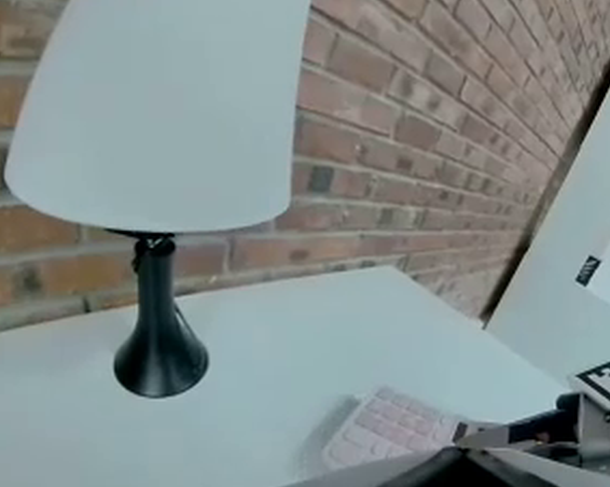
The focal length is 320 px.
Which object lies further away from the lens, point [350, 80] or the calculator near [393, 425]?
point [350, 80]
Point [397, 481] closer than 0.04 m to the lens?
no
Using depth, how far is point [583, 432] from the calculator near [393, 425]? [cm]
17.1 cm
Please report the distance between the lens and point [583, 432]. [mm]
140 mm
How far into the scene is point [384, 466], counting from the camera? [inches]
3.4 in
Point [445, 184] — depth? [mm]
701 mm
